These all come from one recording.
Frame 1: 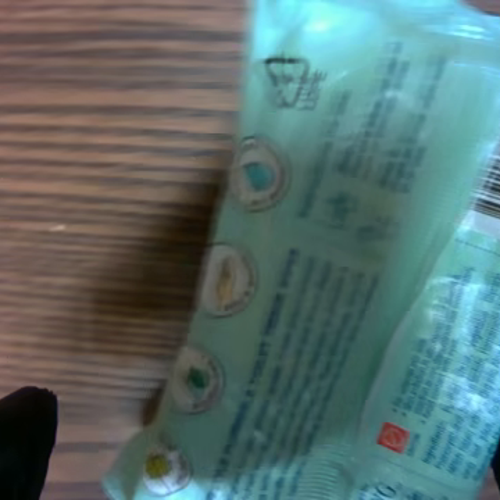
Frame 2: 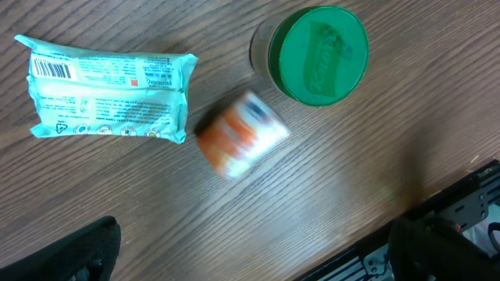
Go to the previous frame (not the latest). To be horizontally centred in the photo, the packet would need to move left.
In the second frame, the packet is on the left.
